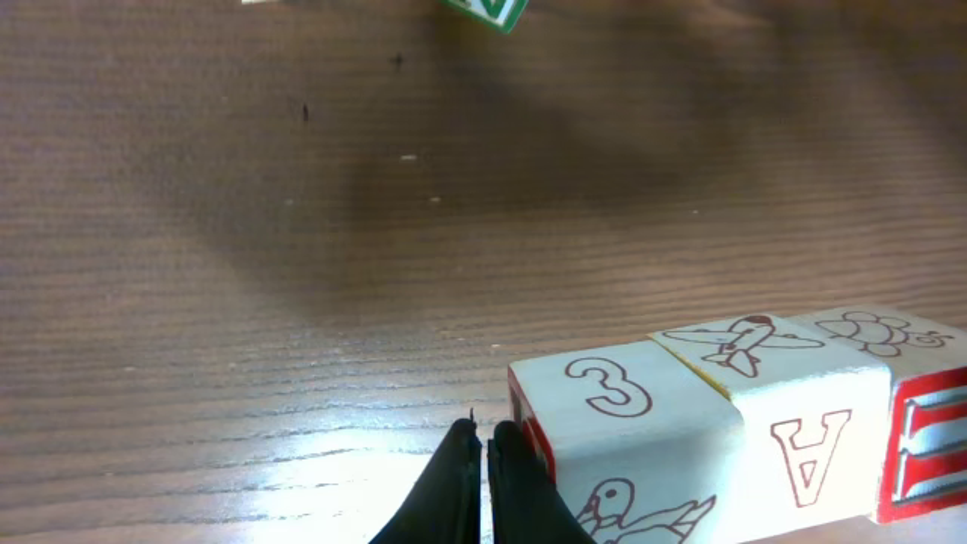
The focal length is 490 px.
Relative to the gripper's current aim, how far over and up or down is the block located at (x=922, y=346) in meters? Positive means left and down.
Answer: (-0.084, -0.019)
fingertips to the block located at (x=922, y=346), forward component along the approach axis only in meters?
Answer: 0.007
